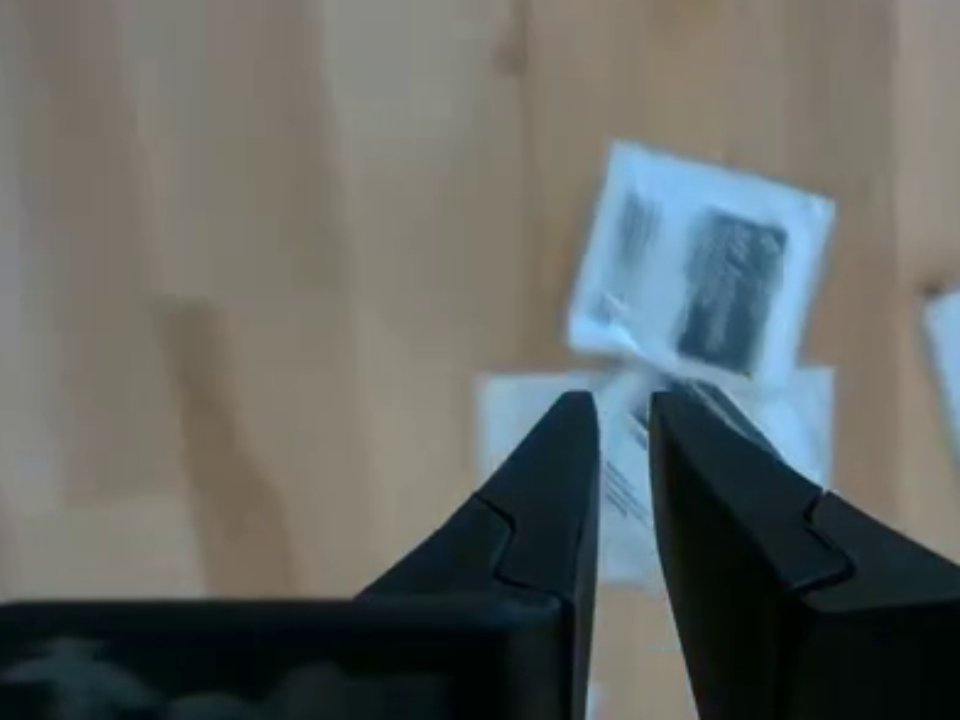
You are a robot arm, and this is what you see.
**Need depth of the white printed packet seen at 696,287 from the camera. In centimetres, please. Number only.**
19.4

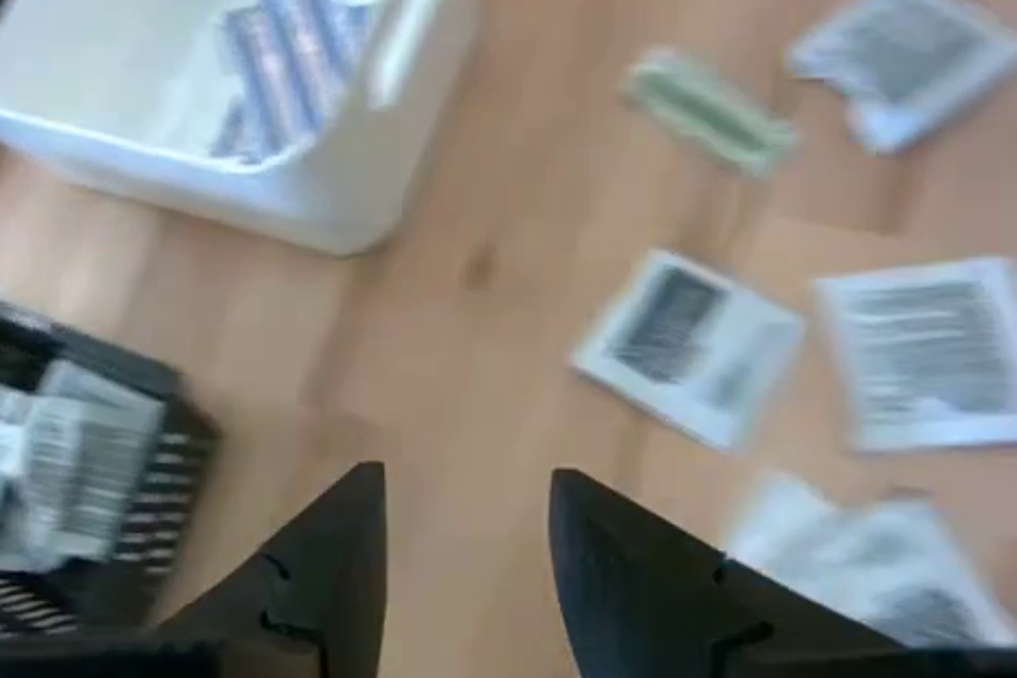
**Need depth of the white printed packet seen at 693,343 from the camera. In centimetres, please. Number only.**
22.9

